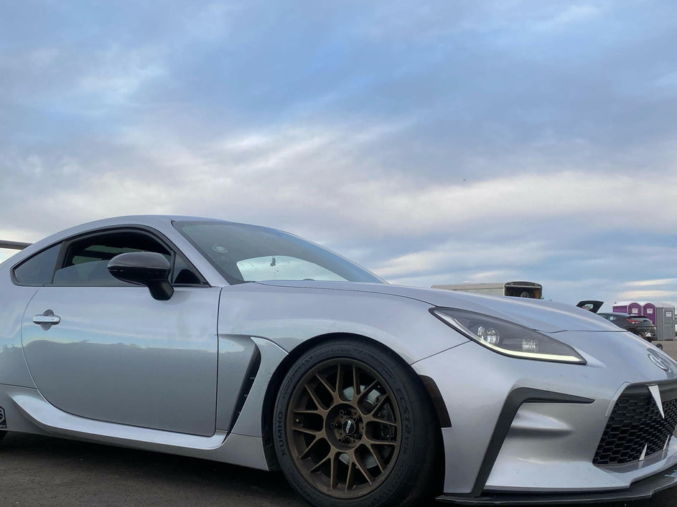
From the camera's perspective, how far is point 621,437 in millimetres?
2922

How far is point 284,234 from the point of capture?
4.60 metres

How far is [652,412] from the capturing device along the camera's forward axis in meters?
3.07

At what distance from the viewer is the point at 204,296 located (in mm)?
3535

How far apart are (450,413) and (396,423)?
0.21 meters

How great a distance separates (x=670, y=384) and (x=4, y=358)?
131 inches

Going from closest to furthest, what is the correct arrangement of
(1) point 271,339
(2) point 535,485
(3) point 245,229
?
(2) point 535,485 < (1) point 271,339 < (3) point 245,229

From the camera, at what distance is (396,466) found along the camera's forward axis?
2842mm

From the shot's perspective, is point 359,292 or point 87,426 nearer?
point 359,292

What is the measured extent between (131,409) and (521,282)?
2121 cm

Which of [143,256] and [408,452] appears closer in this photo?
[408,452]

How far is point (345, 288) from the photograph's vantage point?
10.8 feet

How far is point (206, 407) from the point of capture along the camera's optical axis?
3363 millimetres

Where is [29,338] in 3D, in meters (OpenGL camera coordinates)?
(-1.68, -0.46, -4.09)

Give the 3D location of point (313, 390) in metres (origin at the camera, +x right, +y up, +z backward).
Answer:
(-0.10, -0.55, -3.11)

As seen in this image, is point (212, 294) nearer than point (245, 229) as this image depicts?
Yes

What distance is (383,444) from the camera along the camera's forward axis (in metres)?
2.90

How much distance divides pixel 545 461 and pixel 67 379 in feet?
7.85

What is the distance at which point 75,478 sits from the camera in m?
3.73

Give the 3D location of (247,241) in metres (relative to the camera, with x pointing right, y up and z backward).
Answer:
(-0.49, 0.06, -4.14)

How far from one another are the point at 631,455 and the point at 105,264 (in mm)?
2689

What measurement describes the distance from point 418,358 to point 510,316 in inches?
17.2

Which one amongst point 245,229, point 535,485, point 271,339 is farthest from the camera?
point 245,229
